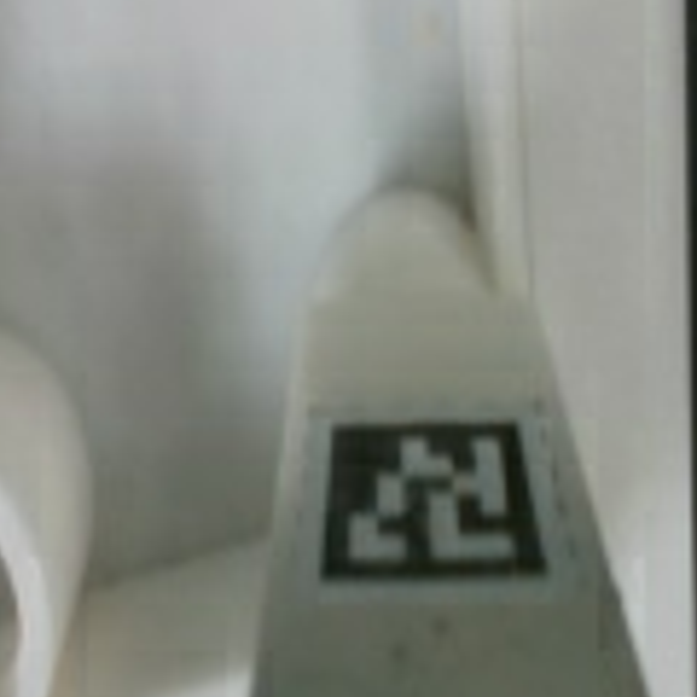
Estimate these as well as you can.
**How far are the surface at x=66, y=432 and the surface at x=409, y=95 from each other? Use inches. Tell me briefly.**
The estimated distance from the surface at x=409, y=95 to the surface at x=66, y=432 is 2.4 inches.

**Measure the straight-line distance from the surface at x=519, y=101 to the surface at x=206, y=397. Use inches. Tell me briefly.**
Straight-line distance, the surface at x=519, y=101 to the surface at x=206, y=397: 2.4 inches.

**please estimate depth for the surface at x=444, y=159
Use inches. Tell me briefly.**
The surface at x=444, y=159 has a depth from the camera of 5.7 inches.

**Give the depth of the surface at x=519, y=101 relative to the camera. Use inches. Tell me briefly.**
The surface at x=519, y=101 lies at roughly 4.6 inches from the camera.

